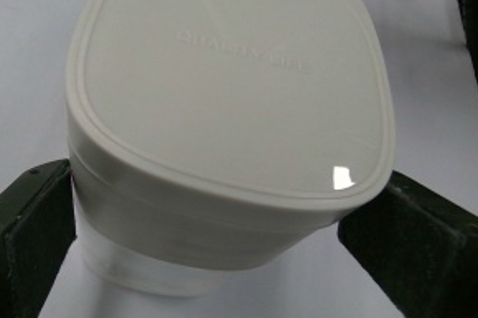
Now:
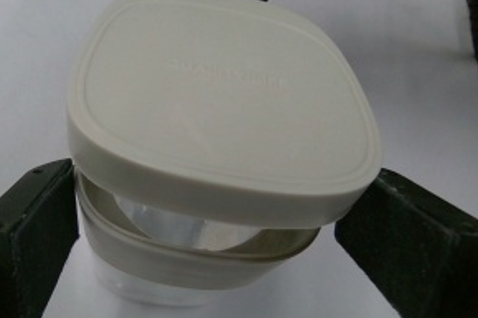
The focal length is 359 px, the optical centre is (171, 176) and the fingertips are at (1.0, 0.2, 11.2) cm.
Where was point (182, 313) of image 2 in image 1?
[176, 305]
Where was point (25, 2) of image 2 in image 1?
out of view
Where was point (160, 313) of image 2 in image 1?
[152, 304]
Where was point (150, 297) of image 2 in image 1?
[142, 284]
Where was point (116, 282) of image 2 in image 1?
[104, 262]
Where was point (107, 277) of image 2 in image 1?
[96, 259]
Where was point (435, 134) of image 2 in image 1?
[434, 122]
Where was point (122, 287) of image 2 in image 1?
[111, 268]
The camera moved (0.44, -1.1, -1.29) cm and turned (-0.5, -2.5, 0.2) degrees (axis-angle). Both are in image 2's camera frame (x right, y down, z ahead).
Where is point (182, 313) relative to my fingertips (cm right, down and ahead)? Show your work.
Match in image 1: (176, 305)
Lens distortion: small, but there's too little parallax to triangulate reliably
Estimated depth ≈ 18.1 cm
Right of the camera = (x - centre x) * depth / focal length = (182 - 171) * 18.1 / 359 = 0.6 cm
Down from the camera = (y - centre y) * depth / focal length = (313 - 176) * 18.1 / 359 = 6.9 cm
Offset = (right, down, depth) - fingertips = (0.6, 6.9, 18.1) - (1.0, 0.2, 11.2) = (-0.4, 6.7, 6.9) cm
Would closing now pinch that exact spot? no
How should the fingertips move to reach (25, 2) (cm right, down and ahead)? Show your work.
Match in image 1: out of view, so can't triangulate
Estimated depth ≈ 26.2 cm
Right of the camera ≈ -10.8 cm
Down from the camera ≈ -12.8 cm
Offset = (right, down, depth) - fingertips = (-10.8, -12.8, 26.2) - (1.0, 0.2, 11.2) = (-11.8, -13.0, 15.0) cm
Would closing now pinch that exact spot? no
